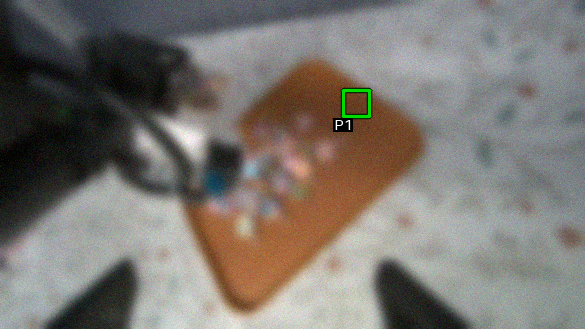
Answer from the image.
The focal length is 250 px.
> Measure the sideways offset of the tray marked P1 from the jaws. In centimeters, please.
right by 13.5 cm
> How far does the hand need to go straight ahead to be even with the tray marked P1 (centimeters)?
27.0 cm
